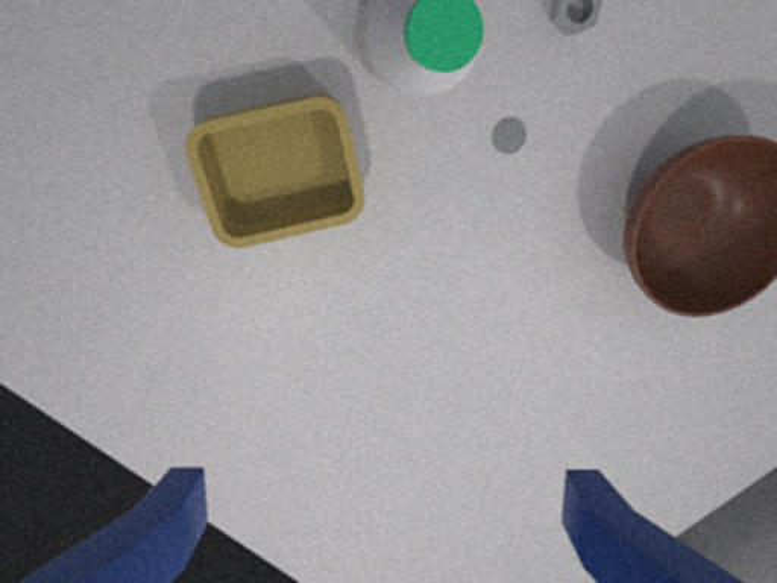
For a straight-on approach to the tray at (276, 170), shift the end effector 69 millimetres left and 74 millimetres up.
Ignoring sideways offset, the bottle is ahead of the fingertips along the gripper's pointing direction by 111 millimetres.
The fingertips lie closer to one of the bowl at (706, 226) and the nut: the nut.
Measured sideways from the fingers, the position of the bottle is 16 millimetres right.
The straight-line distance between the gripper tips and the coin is 288 millimetres.
